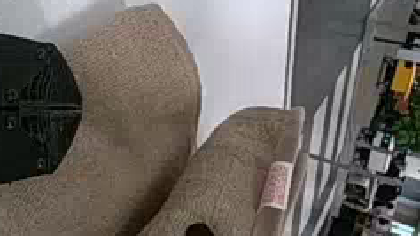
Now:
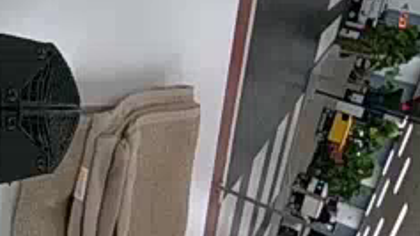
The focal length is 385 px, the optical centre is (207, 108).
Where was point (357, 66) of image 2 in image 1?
[417, 9]
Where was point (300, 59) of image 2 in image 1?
[353, 8]
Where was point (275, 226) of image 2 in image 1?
[341, 183]
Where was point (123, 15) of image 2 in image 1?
out of view
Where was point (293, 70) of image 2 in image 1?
[347, 20]
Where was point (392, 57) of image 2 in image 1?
out of view
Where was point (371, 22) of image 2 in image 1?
out of view
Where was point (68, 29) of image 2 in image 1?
out of view
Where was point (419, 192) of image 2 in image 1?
out of view
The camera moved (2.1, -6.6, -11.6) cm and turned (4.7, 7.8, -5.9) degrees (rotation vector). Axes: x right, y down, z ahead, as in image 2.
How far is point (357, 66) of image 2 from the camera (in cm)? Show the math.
In image 1: (417, 9)
Lens distortion: small
Without the rotation = (417, 9) rotated by (-4.7, -7.8, 5.9) degrees = (358, 65)
Disparity in x = 358 - 357 = 1 px, too small to triangulate
Depth by eye ~ 986.6 cm
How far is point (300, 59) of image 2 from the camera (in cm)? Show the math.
In image 1: (353, 8)
Lens distortion: small
Without the rotation = (353, 8) rotated by (-4.7, -7.8, 5.9) degrees = (301, 56)
Disparity in y = 56 - 59 = -3 px, too small to triangulate
Depth by eye ~ 554.2 cm
